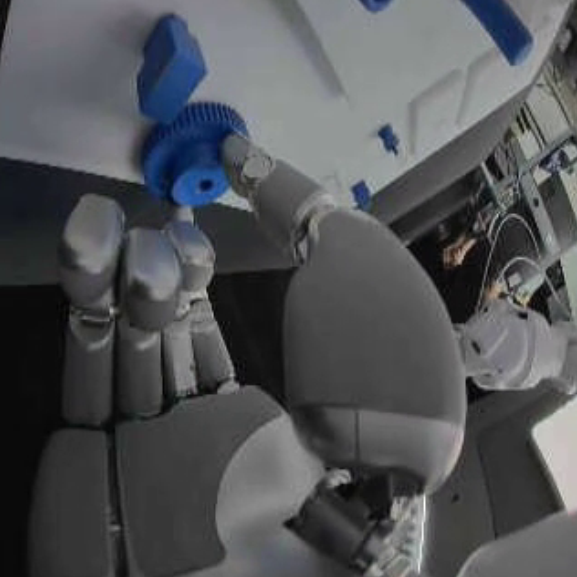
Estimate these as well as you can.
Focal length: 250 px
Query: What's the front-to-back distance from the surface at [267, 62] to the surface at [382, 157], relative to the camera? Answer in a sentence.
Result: In this image, the surface at [382, 157] is behind the surface at [267, 62] by roughly 15.1 centimeters.
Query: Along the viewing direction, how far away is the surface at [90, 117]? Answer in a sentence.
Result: The surface at [90, 117] lies at roughly 6.9 centimeters from the camera.
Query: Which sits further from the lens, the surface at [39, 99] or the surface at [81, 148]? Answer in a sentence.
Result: Seen from the camera, of the surface at [81, 148] and the surface at [39, 99] the further one is the surface at [81, 148].
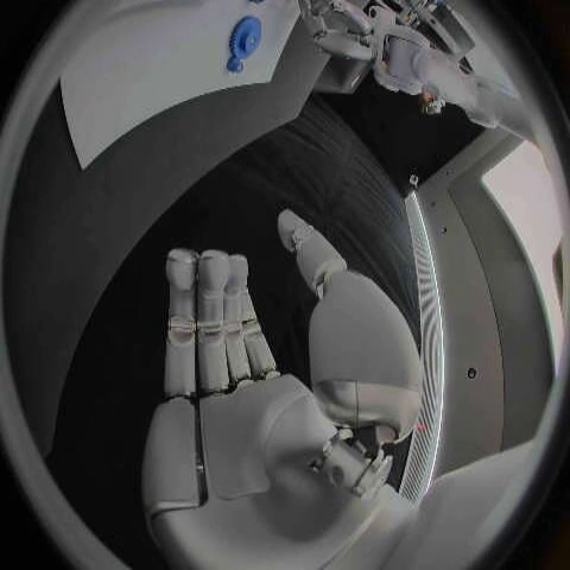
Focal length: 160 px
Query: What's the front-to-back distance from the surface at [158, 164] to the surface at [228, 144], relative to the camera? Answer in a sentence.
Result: In this image, the surface at [228, 144] is behind the surface at [158, 164] by roughly 15.6 centimeters.
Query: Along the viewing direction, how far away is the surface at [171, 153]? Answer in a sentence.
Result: The surface at [171, 153] lies at roughly 18.8 centimeters from the camera.
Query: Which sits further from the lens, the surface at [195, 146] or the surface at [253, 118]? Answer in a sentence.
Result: Seen from the camera, of the surface at [253, 118] and the surface at [195, 146] the further one is the surface at [253, 118].
